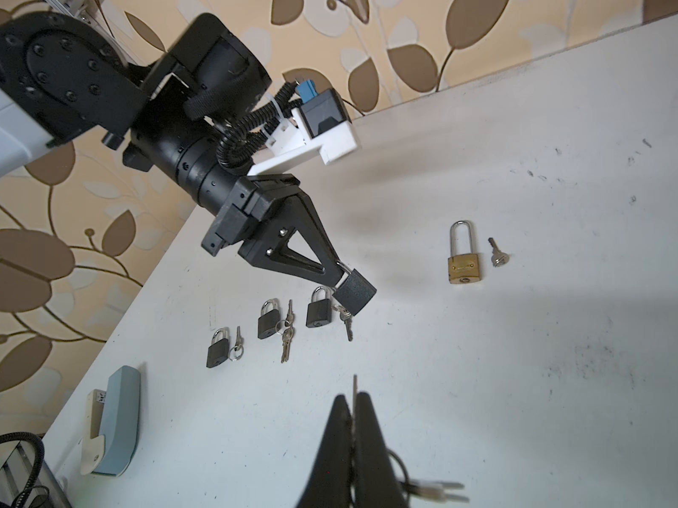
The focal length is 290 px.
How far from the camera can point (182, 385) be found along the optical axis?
17.25 inches

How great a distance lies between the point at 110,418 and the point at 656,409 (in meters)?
0.597

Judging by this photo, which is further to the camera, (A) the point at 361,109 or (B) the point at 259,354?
(A) the point at 361,109

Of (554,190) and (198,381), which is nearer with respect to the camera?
(554,190)

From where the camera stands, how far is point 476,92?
1.421 feet

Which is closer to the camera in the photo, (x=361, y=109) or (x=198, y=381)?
(x=198, y=381)

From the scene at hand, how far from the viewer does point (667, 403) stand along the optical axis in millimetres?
175

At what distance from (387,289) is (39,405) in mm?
767

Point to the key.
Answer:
[354,386]

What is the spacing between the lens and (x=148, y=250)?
2.549ft

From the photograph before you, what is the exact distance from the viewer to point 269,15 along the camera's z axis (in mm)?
518

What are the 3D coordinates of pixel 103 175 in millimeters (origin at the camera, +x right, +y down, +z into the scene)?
(-557, -176, 704)

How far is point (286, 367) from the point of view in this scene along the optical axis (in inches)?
13.89

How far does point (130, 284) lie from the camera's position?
0.745 meters

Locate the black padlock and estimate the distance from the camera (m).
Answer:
(357, 295), 0.256 m

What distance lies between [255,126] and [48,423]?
79.5 cm

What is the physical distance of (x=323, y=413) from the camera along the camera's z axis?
298mm

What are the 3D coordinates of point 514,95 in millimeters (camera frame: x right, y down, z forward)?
(250, -211, 387)

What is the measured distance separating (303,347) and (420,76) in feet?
1.585
